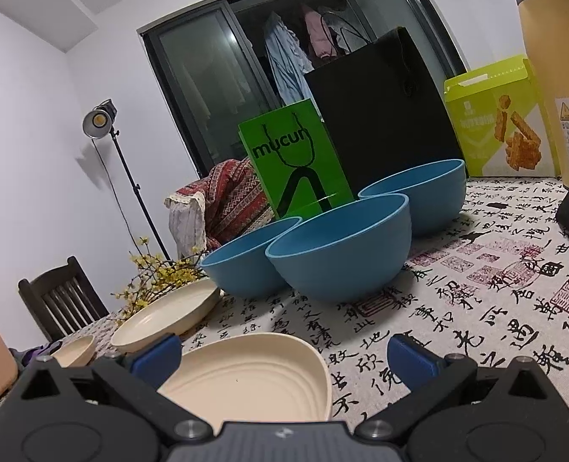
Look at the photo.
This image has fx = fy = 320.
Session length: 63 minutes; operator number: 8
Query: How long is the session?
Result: 63 minutes
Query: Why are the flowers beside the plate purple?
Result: The flowers are not purple, they are yellow.
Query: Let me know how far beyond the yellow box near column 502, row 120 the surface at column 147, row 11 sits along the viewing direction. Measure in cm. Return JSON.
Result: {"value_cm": 143.8}
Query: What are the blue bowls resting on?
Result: A table with a patterned cloth
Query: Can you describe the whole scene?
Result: Blue bowls and cream dishes sit on a table covered with a black and white patterned cloth, with gripper fingers in the foreground. Behind the bowls are a green item, a black item and a yellow-green box, along with some yellow flowers. Further back there is a dark-framed window with clothes hanging by it, a lamp on a stand and a dark wooden chair.
